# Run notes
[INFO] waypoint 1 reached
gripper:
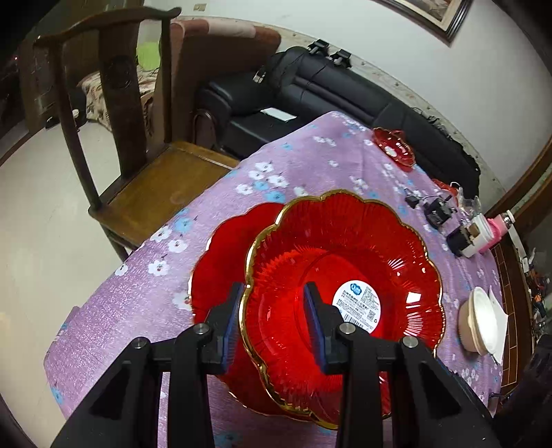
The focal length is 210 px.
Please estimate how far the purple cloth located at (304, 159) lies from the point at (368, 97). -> Best guess: 122.8 centimetres.
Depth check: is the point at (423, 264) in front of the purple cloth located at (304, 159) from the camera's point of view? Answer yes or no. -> yes
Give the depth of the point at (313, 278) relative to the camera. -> The camera is 14.4 centimetres from the point at (313, 278).
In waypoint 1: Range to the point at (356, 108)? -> Depth: 117.4 centimetres.
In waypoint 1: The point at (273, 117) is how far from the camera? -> That's 118.6 centimetres.
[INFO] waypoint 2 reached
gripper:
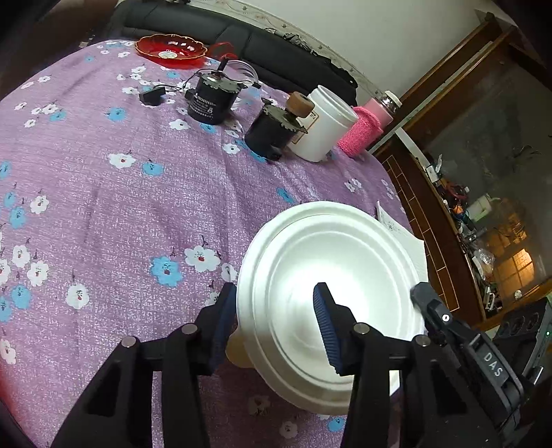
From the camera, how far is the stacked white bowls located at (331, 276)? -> Maybe 16.5 centimetres.
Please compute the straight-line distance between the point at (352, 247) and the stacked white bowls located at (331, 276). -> They're about 2.9 centimetres apart.
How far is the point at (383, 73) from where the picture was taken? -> Looks like 117.2 centimetres.
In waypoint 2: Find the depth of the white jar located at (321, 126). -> The depth is 27.4 centimetres.
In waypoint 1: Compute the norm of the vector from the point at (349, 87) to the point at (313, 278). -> They're about 147.0 centimetres apart.
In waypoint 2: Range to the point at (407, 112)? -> It's about 117.3 centimetres away.
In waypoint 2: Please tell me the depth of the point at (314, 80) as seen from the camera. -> The point at (314, 80) sits about 108.0 centimetres away.
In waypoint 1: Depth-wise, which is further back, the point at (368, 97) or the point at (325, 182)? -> The point at (368, 97) is the farther one.
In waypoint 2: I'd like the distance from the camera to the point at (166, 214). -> I'd say 15.5 centimetres.
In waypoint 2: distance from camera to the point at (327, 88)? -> Roughly 112.7 centimetres from the viewpoint.
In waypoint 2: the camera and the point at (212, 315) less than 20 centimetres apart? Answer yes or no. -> yes
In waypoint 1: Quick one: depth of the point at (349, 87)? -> Around 111.4 centimetres.
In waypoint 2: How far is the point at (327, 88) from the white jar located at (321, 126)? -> Around 119.6 centimetres.
